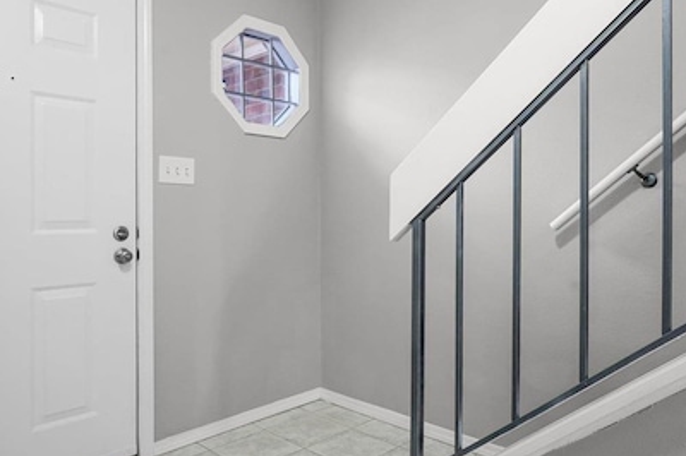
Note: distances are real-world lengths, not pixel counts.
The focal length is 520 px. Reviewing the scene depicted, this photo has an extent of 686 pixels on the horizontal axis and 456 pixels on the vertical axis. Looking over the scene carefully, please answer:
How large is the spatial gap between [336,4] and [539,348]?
2.13m

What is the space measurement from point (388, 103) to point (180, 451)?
196 cm

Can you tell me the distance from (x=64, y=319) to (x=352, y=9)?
2098 millimetres

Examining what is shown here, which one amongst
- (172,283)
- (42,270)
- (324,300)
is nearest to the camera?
(42,270)

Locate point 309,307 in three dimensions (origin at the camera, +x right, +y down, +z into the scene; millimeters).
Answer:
(-192, 466, 3015)

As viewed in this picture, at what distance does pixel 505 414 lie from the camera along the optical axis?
2.25 m

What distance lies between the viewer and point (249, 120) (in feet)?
8.99

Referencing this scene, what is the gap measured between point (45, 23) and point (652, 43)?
227 cm

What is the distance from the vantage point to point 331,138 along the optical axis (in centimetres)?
298

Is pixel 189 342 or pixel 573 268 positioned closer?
pixel 573 268

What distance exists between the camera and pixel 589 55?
783 millimetres

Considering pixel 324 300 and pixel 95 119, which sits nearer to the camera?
pixel 95 119

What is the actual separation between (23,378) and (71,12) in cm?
144

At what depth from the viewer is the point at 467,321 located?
2.34 metres

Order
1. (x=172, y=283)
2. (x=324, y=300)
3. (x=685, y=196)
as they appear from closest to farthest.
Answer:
(x=685, y=196), (x=172, y=283), (x=324, y=300)

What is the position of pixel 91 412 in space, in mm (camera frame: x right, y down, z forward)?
(-1042, 768, 2170)

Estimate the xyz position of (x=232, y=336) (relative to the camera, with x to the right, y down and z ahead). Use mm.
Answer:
(-563, 560, 2660)

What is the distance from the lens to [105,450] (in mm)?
2201

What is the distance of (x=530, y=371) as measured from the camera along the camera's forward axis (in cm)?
213

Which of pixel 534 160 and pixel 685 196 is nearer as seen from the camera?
pixel 685 196

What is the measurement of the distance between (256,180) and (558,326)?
1624mm

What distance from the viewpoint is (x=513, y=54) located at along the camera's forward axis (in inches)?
34.1

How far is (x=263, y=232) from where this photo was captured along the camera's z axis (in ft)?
9.13
